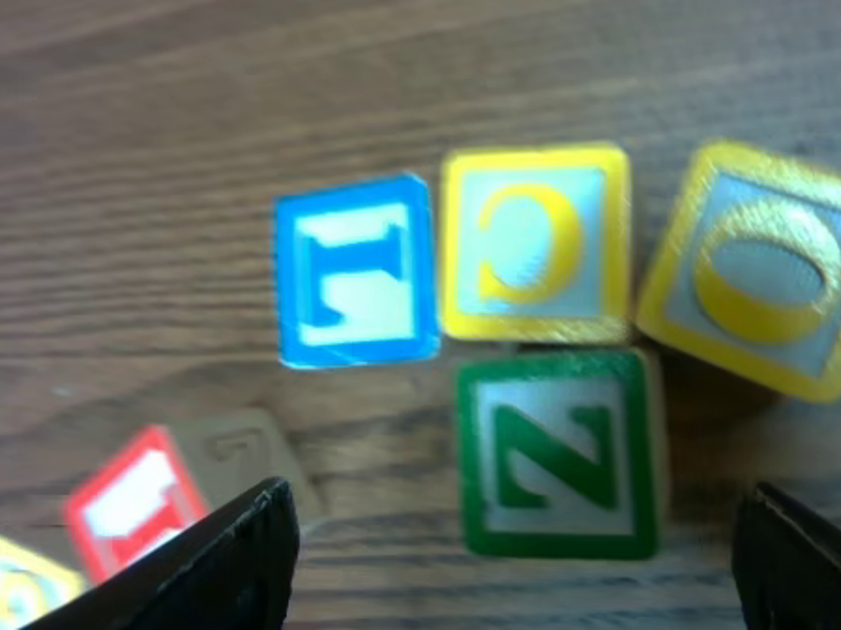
Determine whether the small wooden block seen at 785,239 is positioned to the right of the gripper in the frame. (Y/N)
Y
Determine whether the yellow-edged block seen at 15,585 is positioned to the right of the gripper in the frame. (Y/N)
N
Determine whether the blue block seen at 356,300 is positioned to the right of the gripper in the frame. (Y/N)
N
In the image from the wrist camera, what shift lines the gripper up on the green block seen at 560,415? (Unit: inches)
0.3 inches to the right; 0.6 inches up
How far ahead of the fingertips, along the approach axis, is the small wooden block seen at 785,239? (Unit: inches)
0.3 inches
